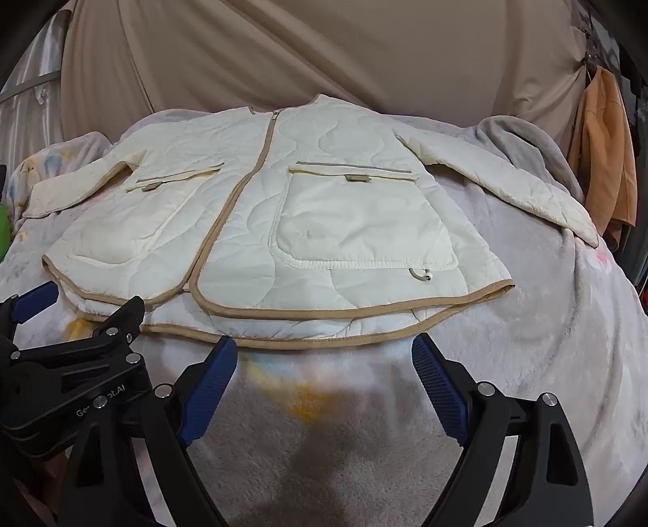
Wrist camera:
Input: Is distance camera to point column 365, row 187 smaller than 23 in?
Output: yes
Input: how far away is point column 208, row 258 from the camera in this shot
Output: 160 mm from the camera.
